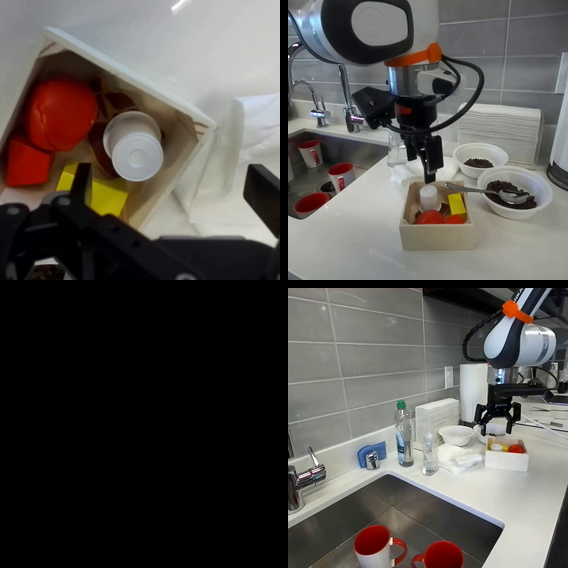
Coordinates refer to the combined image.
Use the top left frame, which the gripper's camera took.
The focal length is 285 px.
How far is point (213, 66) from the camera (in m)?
0.251
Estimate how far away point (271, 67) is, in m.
0.253
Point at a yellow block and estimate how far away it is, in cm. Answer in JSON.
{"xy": [105, 194], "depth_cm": 24.0}
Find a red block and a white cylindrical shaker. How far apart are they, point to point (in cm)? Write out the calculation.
Red block: pixel (28, 165), depth ≈ 22.8 cm
White cylindrical shaker: pixel (137, 157), depth ≈ 20.3 cm
Gap across the image ≈ 8.5 cm
Depth gap = 22.8 - 20.3 = 2.5 cm
Total distance = √(gap across the image² + depth gap²) = √(8.5² + 2.5²) = 8.9 cm
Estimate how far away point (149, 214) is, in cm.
23.9
